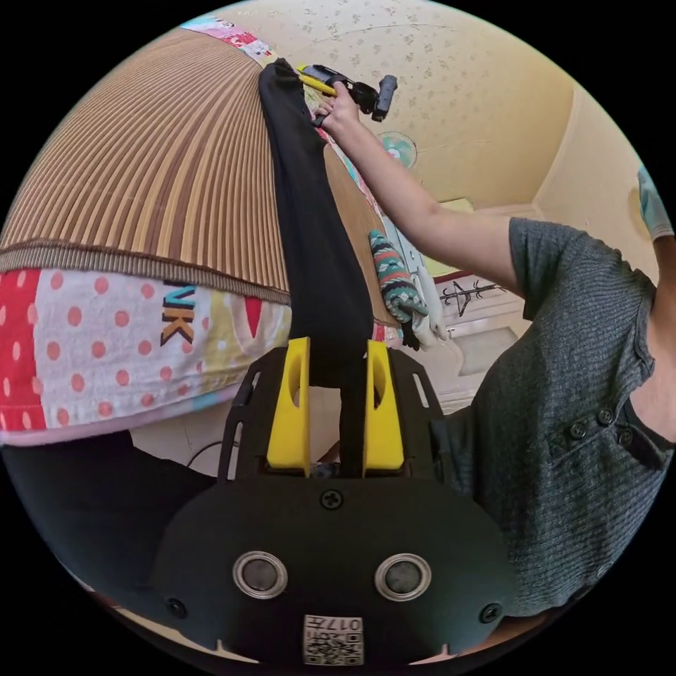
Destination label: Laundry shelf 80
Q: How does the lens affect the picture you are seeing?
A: It is a wide fisheye view, with a round image, curved lines and black corners.
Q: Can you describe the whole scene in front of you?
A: A person in a dark grey short-sleeved top is beside a bed covered with a striped brown mat and a colourful patterned sheet. A long piece of black fabric is stretched across the mat, with a second yellow-jawed gripper in the person's hand at its far end. A rolled patterned cloth lies on the far side of the bed, and the walls are pale with a floral print.
Q: What's the z-distance of point column 244, row 367 from the camera?
A: The camera is 203mm from point column 244, row 367.
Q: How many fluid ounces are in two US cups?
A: 16 fluid ounces
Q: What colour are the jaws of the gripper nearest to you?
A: Bright yellow
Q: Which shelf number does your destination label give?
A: The label gives laundry shelf 80.
Q: Roughly how far is point column 322, row 284 from the black pants at pixel column 310, row 232 in the actual scene?
A: Somewhere around 90mm.
Q: I'm checking: the black pants at pixel column 310, row 232 further than 150mm from the camera?
A: Yes
